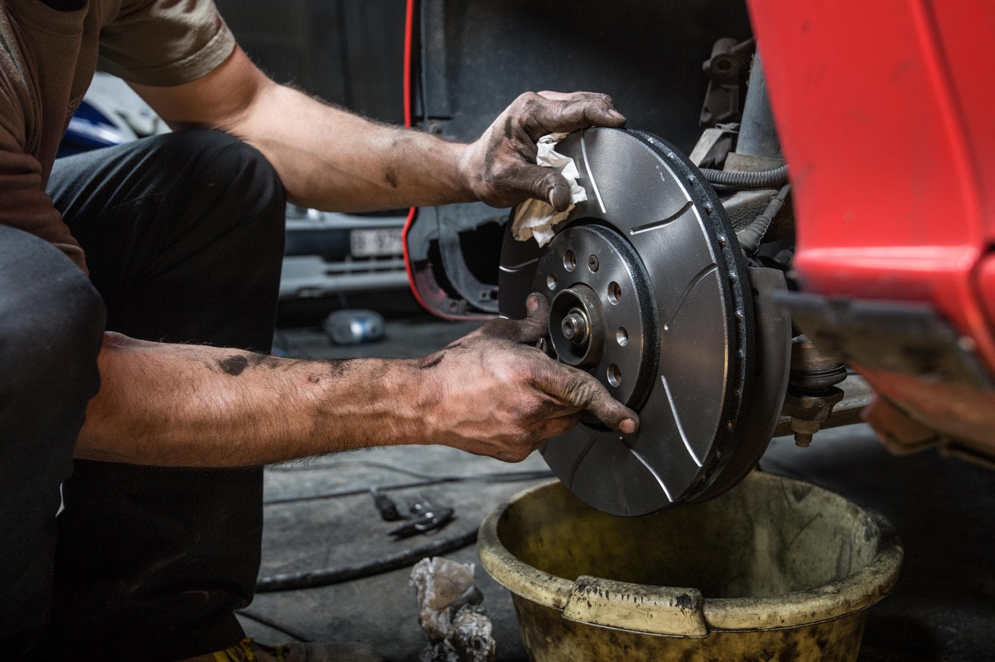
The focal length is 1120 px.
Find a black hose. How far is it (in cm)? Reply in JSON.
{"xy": [363, 565], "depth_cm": 120.2}
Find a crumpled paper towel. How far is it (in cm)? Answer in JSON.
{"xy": [541, 209], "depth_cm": 98.5}
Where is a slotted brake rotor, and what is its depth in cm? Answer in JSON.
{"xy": [642, 322], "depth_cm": 85.4}
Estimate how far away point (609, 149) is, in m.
0.891
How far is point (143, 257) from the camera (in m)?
1.014
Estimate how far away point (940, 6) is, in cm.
58.5
